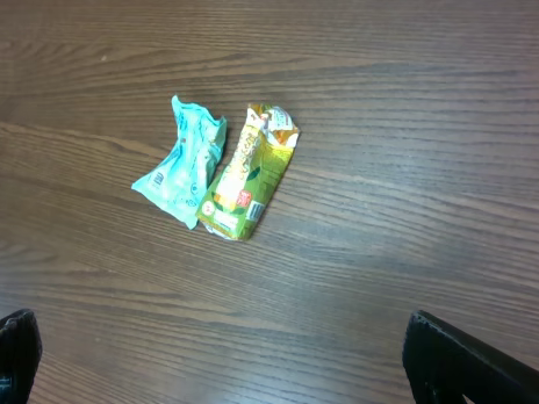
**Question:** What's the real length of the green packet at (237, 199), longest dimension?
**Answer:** About 141 millimetres

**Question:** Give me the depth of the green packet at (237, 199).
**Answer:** About 367 millimetres

